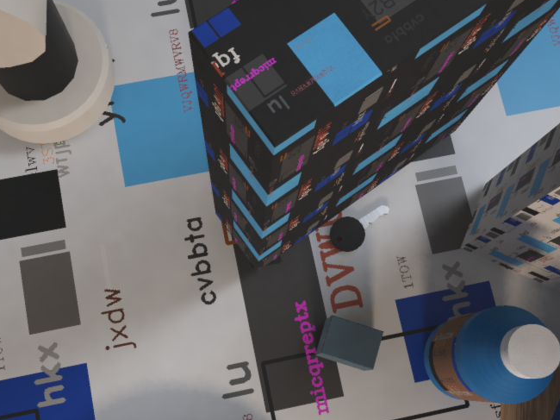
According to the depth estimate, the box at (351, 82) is 0.27 metres from the camera.
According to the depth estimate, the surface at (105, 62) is 0.55 metres from the camera.
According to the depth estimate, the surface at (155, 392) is 0.53 metres from the camera.
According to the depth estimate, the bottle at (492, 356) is 0.43 metres from the camera.
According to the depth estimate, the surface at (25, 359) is 0.53 metres from the camera.
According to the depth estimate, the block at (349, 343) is 0.50 metres from the camera.
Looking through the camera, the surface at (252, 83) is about 0.27 metres away.
